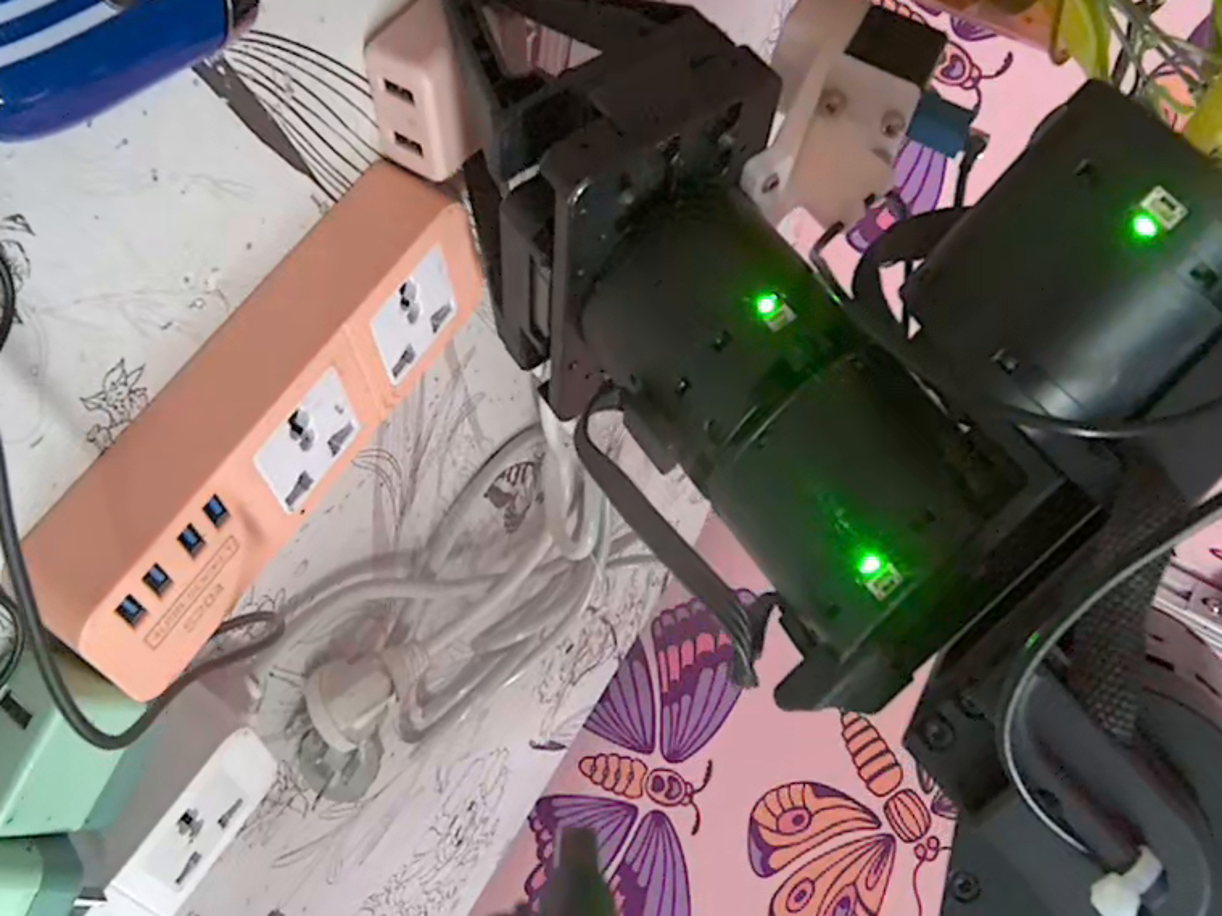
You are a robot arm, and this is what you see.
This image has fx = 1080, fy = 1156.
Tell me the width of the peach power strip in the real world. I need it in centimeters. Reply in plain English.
The true width of the peach power strip is 5 centimetres.
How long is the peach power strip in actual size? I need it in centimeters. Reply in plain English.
In real life, the peach power strip is about 15 centimetres long.
